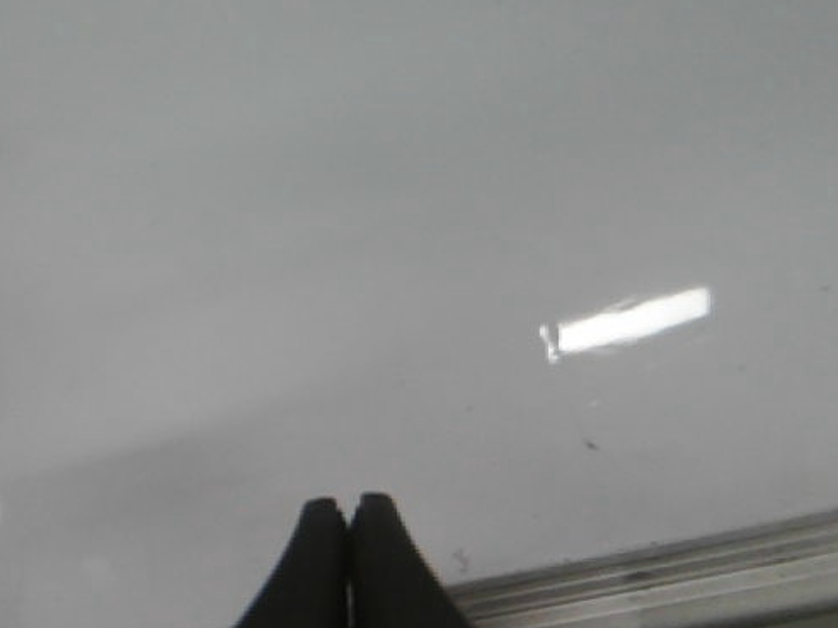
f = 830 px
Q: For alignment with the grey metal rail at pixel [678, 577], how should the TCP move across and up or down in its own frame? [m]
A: right by 0.073, down by 0.044
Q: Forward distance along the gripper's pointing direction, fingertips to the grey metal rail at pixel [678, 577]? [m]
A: 0.053
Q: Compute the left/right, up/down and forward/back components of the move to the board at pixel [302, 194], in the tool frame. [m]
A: left by 0.009, up by 0.033, forward by 0.091
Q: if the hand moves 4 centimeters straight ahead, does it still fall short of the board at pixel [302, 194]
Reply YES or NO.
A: YES.
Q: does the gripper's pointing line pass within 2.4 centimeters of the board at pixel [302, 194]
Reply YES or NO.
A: NO.
